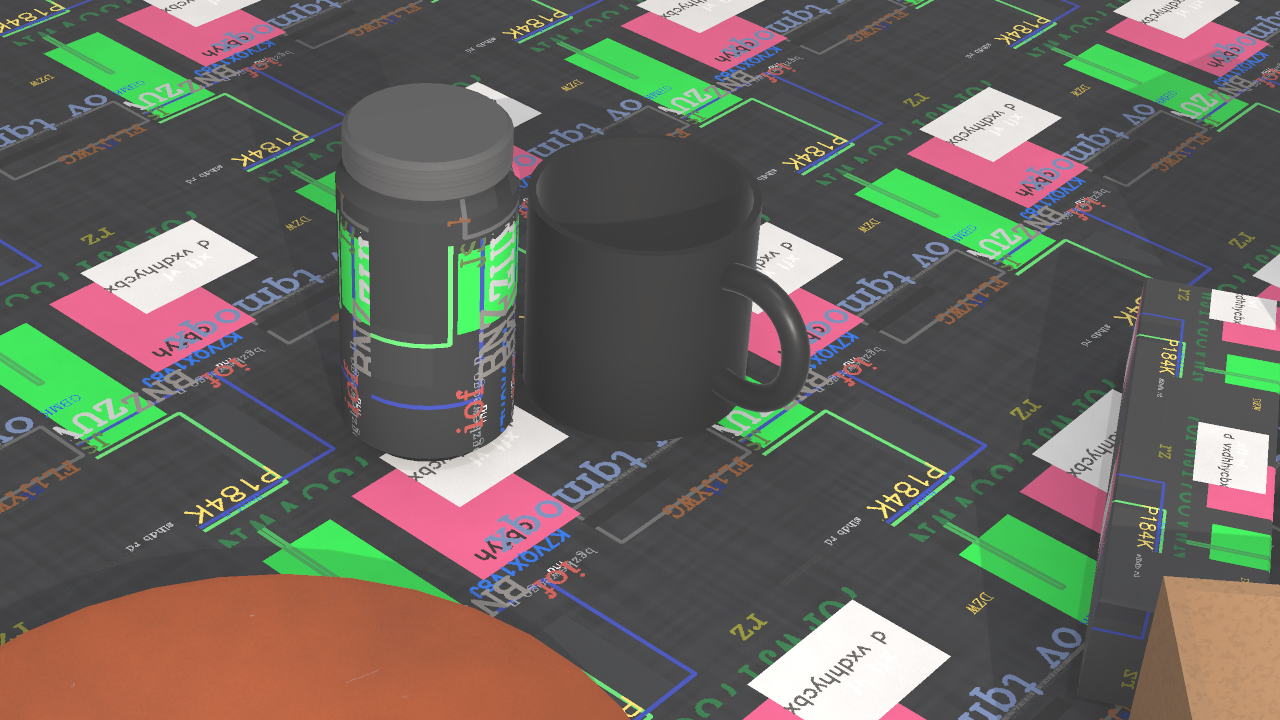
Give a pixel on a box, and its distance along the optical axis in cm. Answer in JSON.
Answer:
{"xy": [1184, 468], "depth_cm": 75.0}

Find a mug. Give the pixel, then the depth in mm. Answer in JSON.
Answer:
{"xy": [649, 309], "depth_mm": 781}

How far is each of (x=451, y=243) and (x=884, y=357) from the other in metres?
0.200

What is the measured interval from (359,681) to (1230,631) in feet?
0.842

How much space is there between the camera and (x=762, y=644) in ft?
2.399

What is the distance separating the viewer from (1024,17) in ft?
3.614

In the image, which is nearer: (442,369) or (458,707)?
(458,707)

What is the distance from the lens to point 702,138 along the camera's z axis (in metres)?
0.991

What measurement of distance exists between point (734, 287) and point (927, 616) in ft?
0.423

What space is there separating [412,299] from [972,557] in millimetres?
206

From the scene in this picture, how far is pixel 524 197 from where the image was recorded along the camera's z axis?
0.944 metres

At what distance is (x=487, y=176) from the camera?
73.8 cm

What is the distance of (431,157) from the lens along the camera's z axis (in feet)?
2.393

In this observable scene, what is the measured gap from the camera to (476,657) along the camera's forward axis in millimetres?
697

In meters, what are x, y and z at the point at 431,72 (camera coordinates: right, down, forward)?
(-0.093, -0.128, 1.026)

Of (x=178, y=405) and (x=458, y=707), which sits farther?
(x=178, y=405)

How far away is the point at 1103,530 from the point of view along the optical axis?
2.513 ft

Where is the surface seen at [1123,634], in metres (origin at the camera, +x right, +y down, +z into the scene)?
(0.147, 0.084, 0.700)

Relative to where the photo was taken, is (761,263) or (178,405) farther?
(761,263)
